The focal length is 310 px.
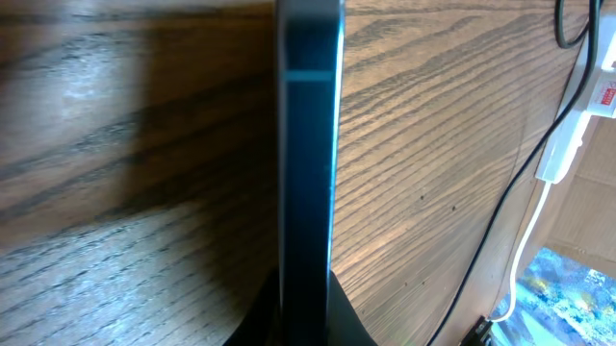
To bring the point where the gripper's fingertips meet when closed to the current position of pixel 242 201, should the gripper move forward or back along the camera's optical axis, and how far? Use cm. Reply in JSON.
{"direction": "forward", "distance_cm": 1.7}

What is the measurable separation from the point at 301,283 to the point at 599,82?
43.5 centimetres

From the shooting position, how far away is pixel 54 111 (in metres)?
0.070

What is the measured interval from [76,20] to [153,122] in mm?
27

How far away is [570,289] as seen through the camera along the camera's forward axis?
0.818m

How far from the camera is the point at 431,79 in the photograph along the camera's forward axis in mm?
167

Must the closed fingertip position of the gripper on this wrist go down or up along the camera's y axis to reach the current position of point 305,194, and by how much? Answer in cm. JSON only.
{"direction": "up", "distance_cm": 3.0}

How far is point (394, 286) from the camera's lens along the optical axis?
23.5 cm

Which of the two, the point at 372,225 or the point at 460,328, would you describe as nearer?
the point at 372,225

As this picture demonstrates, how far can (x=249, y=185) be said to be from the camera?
0.112 metres

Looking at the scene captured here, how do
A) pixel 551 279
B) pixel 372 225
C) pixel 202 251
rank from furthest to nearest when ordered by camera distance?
pixel 551 279 → pixel 372 225 → pixel 202 251

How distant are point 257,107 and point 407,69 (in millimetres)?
84

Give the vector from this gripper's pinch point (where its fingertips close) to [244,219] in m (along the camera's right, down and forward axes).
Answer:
(-0.023, -0.017, 0.021)

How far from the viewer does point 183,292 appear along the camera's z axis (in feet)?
0.362

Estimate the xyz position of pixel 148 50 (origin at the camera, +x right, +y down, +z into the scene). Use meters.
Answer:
(-0.040, -0.031, 0.077)

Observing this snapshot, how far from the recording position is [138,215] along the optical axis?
0.296ft

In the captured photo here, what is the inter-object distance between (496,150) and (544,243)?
718 mm

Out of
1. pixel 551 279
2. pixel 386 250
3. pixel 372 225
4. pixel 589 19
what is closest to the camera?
pixel 372 225

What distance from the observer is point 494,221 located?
13.69 inches

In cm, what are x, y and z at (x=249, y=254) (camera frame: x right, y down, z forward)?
(-2.4, 3.2, 12.4)

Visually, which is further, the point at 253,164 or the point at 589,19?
the point at 589,19

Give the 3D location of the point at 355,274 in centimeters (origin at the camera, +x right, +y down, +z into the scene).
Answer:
(2.8, 6.1, 18.8)

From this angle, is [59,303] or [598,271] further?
[598,271]

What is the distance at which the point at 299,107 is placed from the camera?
0.051 metres

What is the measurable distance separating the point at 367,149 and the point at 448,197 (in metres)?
0.124

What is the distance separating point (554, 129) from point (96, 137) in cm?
45.1

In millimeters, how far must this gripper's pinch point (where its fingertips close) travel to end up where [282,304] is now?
31
